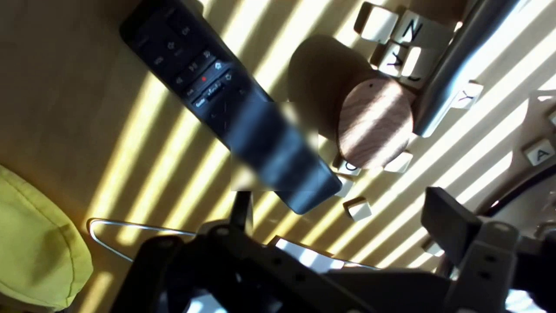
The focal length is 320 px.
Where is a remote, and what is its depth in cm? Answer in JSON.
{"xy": [168, 35], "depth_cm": 18.5}
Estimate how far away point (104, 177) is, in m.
0.260
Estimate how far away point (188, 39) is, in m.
0.187
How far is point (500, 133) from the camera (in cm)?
26.0
